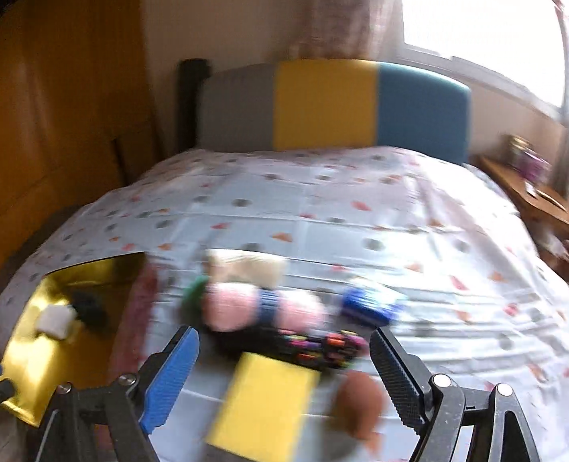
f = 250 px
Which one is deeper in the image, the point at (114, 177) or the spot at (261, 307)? The point at (114, 177).
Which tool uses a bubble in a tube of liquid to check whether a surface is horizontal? A spirit level
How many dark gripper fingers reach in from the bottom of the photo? Two gripper fingers reach in.
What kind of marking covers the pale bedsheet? It has a scattered pattern of small coloured spots or motifs.
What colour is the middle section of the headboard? Mustard yellow
